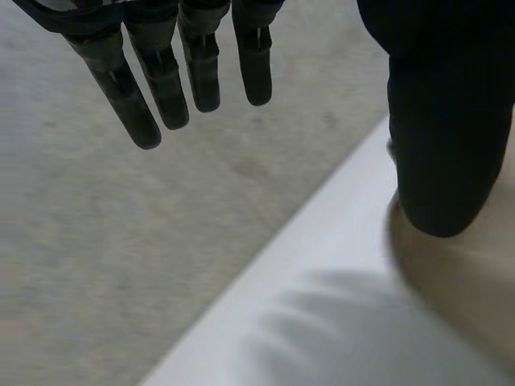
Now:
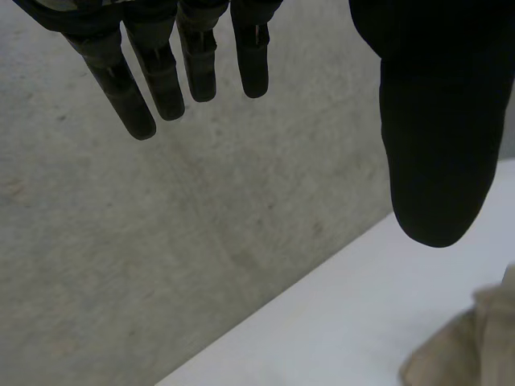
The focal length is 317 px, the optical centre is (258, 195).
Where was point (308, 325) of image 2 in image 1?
[362, 194]
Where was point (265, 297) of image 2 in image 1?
[288, 211]
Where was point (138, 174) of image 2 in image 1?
[83, 81]
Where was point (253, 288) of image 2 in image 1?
[271, 201]
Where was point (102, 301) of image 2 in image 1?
[72, 251]
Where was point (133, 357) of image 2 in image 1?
[134, 318]
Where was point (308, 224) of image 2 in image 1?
[317, 116]
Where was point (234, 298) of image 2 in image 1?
[250, 218]
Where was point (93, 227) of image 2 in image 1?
[35, 156]
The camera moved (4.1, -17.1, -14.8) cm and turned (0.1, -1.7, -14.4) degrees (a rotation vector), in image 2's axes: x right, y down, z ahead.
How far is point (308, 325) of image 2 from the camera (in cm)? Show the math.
Match in image 1: (362, 194)
Lens distortion: small
Without the rotation = (362, 194) rotated by (-0.1, 1.7, 14.4) degrees = (369, 222)
Parallax in y = 222 - 325 = -103 px
Pixels from centre = 222 - 195 = 27 px
Depth = (focal length × move down - pixels from centre × move ahead) / parallax = (317 × (-17.1) - 27 × (-14.8)) / (-103) = (-5420.7 - (-399.6)) / (-103) = -5021.1 / (-103) = 48.7 cm
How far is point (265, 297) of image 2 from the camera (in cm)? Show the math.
Match in image 1: (288, 211)
Lens distortion: small
Without the rotation = (288, 211) rotated by (-0.1, 1.7, 14.4) degrees = (292, 220)
Parallax in y = 220 - 297 = -77 px
Pixels from centre = 220 - 195 = 25 px
Depth = (focal length × move down - pixels from centre × move ahead) / parallax = (317 × (-17.1) - 25 × (-14.8)) / (-77) = (-5420.7 - (-370)) / (-77) = -5050.7 / (-77) = 65.6 cm
